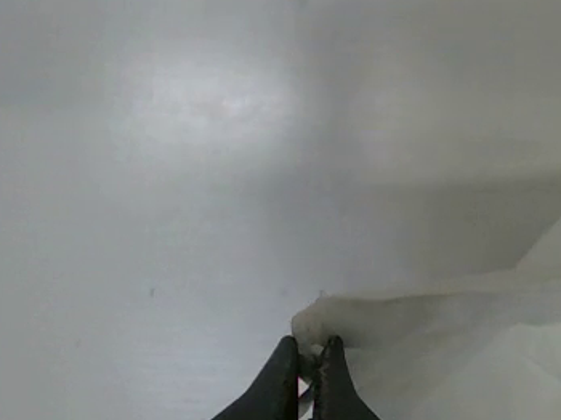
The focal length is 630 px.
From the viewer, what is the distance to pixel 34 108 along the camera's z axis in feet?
0.811

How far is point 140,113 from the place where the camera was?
244mm

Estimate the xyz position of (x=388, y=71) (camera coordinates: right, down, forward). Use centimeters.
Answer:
(4.0, -5.0, 23.3)

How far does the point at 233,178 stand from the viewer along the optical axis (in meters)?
0.246

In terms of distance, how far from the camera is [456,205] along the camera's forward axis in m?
0.241

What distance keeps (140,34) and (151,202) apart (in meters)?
0.061

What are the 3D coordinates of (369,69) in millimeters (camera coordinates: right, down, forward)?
(33, -51, 233)

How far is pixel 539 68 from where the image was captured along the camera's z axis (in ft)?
0.746

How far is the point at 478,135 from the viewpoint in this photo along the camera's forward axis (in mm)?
234

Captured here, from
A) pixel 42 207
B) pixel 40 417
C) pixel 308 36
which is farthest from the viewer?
pixel 40 417

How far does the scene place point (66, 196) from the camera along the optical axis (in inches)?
9.97

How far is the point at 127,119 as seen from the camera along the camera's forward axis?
24.5 cm

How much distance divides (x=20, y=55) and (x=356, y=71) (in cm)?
12.3

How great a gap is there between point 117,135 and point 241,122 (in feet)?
0.154

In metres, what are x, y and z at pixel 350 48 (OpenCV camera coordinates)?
(0.026, -0.058, 0.232)

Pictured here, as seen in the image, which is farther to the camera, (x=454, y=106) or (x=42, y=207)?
(x=42, y=207)

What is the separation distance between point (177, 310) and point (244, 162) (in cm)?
6.7

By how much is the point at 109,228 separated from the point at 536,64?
173 millimetres

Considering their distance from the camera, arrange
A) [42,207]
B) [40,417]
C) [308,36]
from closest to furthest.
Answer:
[308,36], [42,207], [40,417]

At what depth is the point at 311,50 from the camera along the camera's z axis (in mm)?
234

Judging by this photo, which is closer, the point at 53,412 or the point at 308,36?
the point at 308,36

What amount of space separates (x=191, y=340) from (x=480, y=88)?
151 millimetres
